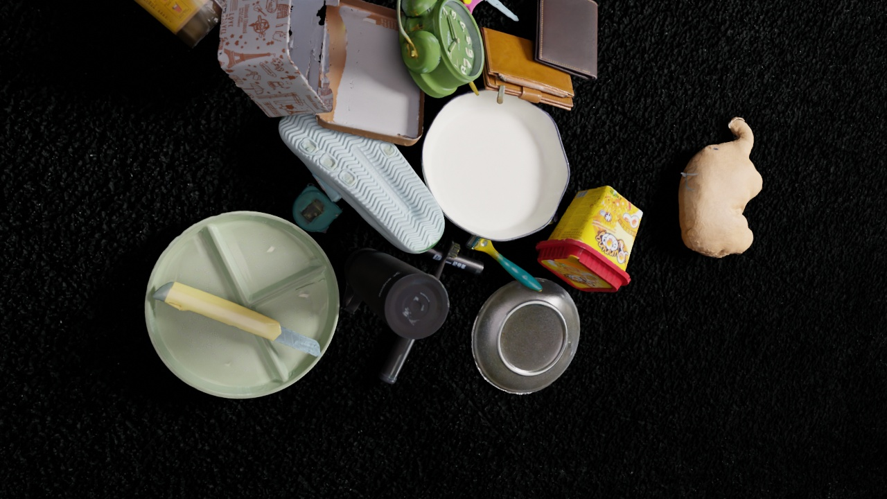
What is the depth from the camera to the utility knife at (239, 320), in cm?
76.3
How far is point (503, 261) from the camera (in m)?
0.893
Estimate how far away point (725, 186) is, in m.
0.947
